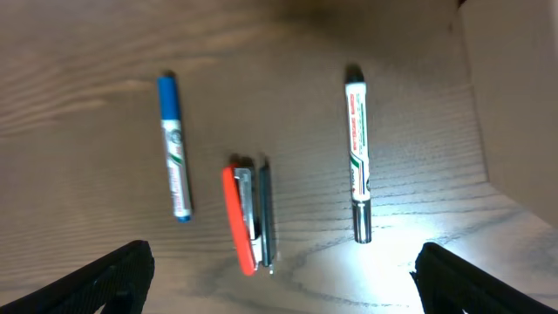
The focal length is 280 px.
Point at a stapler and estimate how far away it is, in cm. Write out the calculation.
Location: (250, 222)
Opposite edges: (245, 164), (251, 275)
Span in the image = √((251 - 245)² + (275 - 164)²) = 111 px
True span ≈ 10.2 cm
Distance = focal length × true span / span in the image = 280 × 10.2 / 111 = 25.7 cm
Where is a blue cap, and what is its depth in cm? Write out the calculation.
Location: (166, 82)
Opposite edges: (166, 76), (171, 120)
Span in the image = √((171 - 166)² + (120 - 76)²) = 44 px
True span ≈ 4.0 cm
Distance = focal length × true span / span in the image = 280 × 4.0 / 44 = 25.5 cm
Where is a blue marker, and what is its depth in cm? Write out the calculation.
Location: (171, 123)
Opposite edges: (165, 74), (183, 221)
Span in the image = √((183 - 165)² + (221 - 74)²) = 148 px
True span ≈ 14.0 cm
Distance = focal length × true span / span in the image = 280 × 14.0 / 148 = 26.5 cm
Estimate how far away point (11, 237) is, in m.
0.369
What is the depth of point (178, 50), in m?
0.259
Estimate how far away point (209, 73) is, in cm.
25.5
